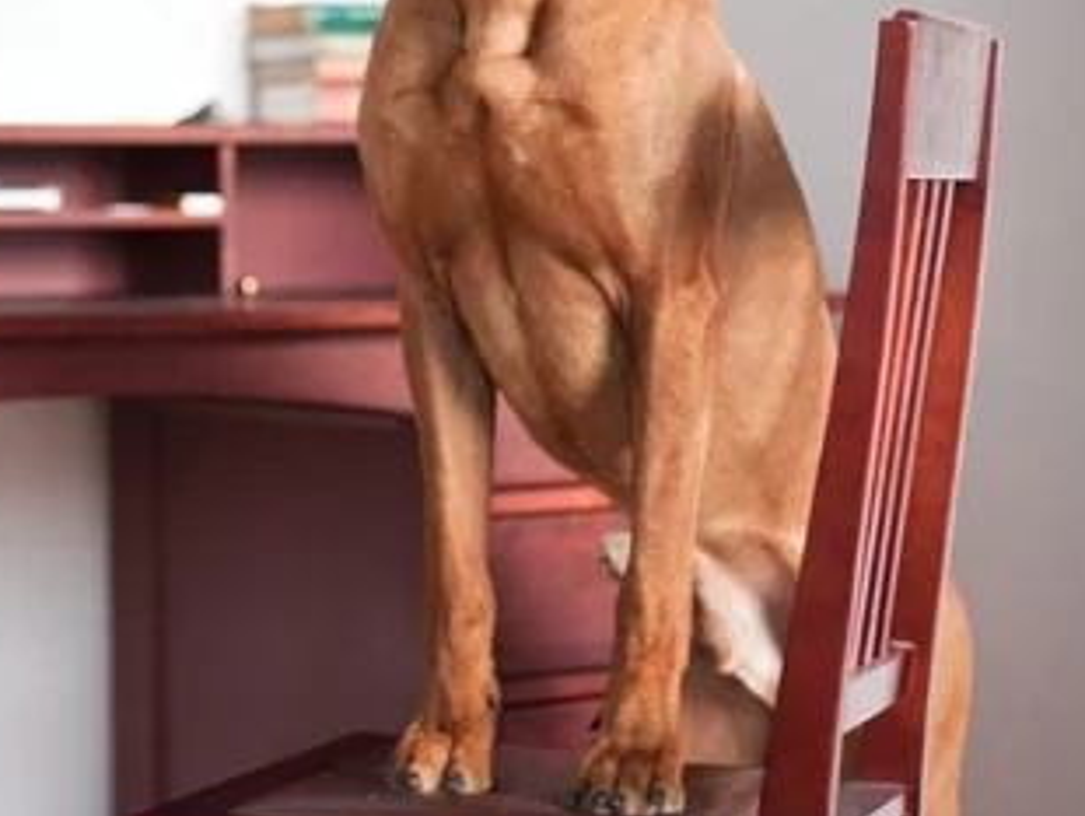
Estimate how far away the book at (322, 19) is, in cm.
396.5
